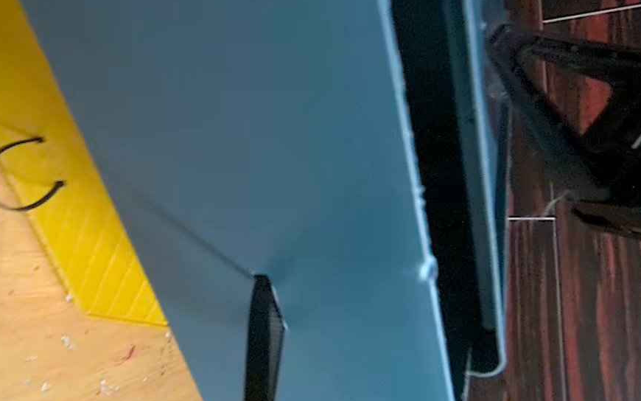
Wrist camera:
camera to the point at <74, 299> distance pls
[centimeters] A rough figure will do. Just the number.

28

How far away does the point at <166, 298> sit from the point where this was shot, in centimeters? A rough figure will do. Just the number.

14

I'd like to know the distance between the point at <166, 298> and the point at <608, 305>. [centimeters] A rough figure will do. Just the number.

59

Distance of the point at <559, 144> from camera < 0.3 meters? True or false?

True

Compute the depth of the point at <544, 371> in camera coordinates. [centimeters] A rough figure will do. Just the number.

63

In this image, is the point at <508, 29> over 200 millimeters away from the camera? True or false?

True

